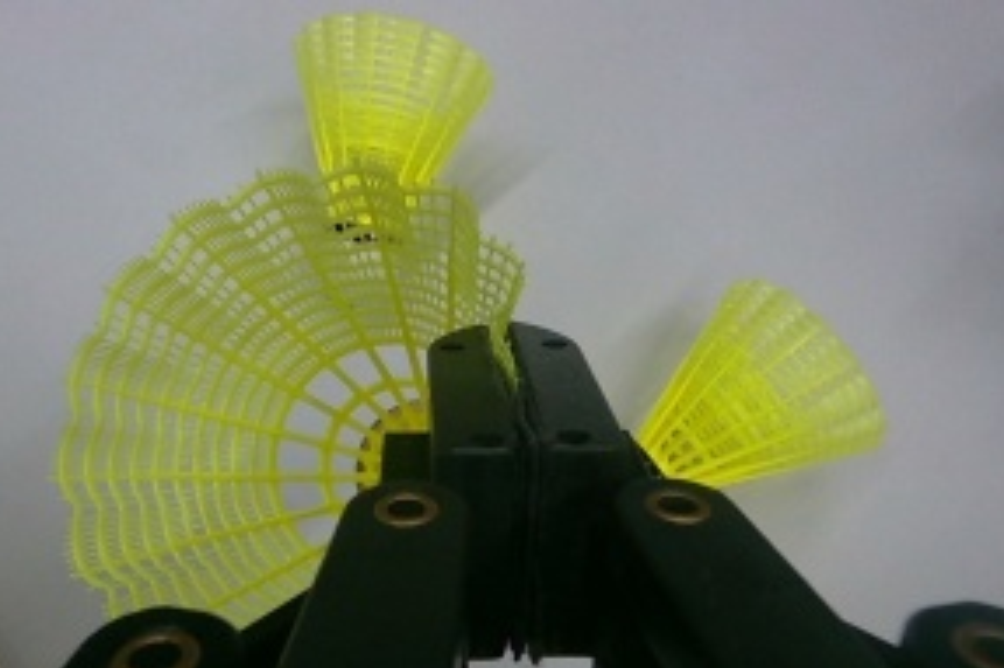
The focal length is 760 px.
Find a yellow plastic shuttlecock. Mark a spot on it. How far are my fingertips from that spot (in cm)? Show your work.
Where the fingertips would meet: at (512, 433), depth ≈ 11.2 cm
Yellow plastic shuttlecock: at (767, 410), depth ≈ 21.2 cm
Forward = object depth - fingertip depth = 21.2 - 11.2 = 10.0 cm
Right of the fingertips ≈ 8.1 cm
Down from the fingertips ≈ -0.4 cm
Distance = sqrt(forward^2 + right^2 + down^2) = sqrt(10.0^2 + 8.1^2 + (-0.4)^2) = 12.9 cm
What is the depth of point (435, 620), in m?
0.064
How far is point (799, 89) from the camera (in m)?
0.305
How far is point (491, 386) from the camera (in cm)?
10.5
